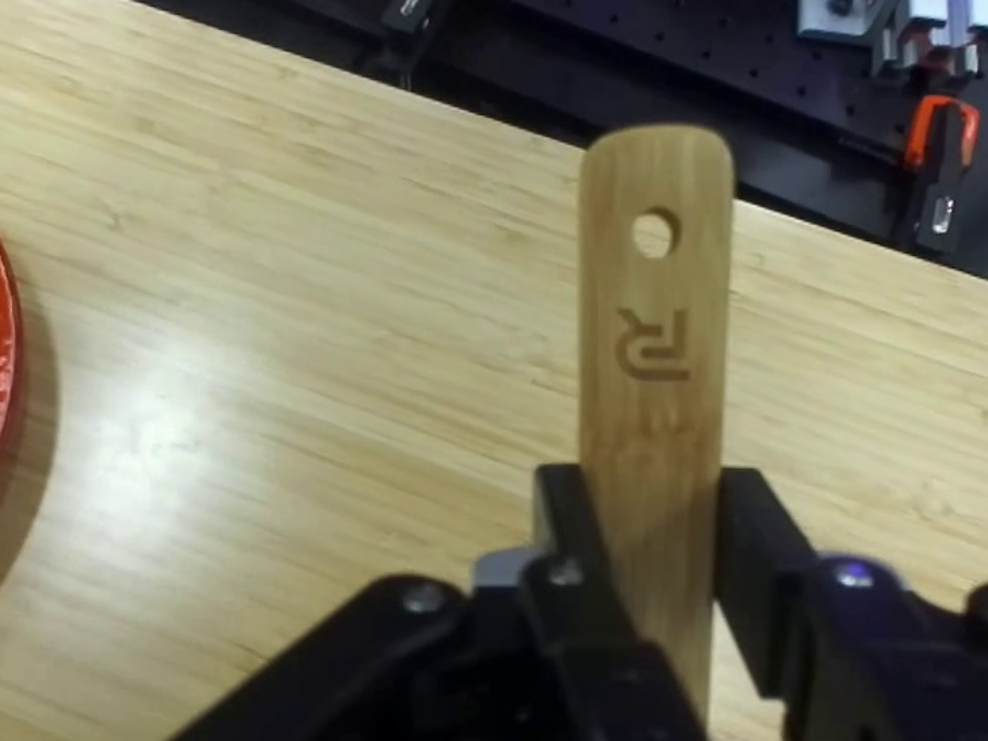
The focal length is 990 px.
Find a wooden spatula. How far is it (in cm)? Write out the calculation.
Location: (657, 170)
Edge pixels: (581, 421), (722, 421)
Span in pixels = 722 - 581 = 141 px
True span: about 2.2 cm
Depth = focal length * true span / span in pixels = 990 * 2.2 / 141 = 15.4 cm
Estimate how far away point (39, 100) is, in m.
0.413
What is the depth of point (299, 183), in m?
0.403
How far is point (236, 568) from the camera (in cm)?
33.6
